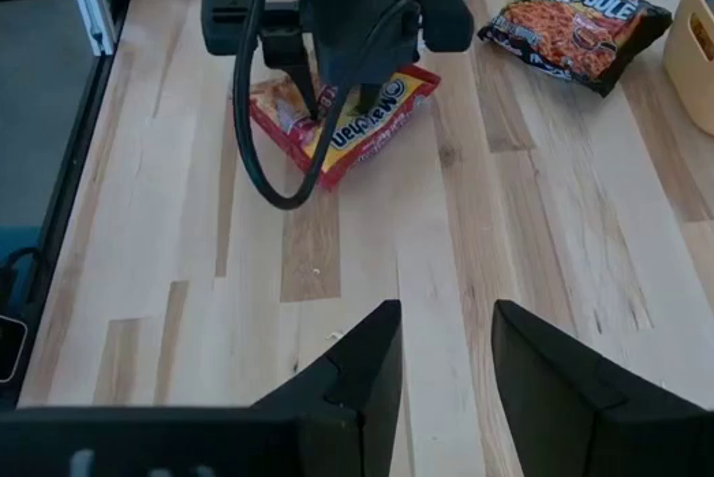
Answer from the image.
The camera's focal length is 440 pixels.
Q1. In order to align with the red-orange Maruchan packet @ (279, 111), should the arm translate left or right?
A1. Left for the red-orange Maruchan packet @ (279, 111).

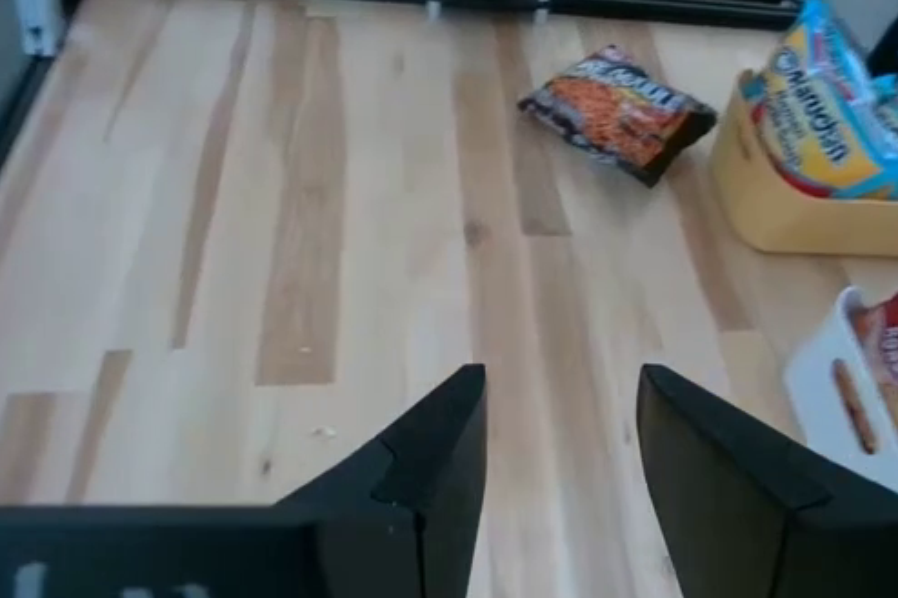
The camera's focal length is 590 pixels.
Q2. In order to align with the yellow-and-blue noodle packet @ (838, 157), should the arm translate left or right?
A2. Right for the yellow-and-blue noodle packet @ (838, 157).

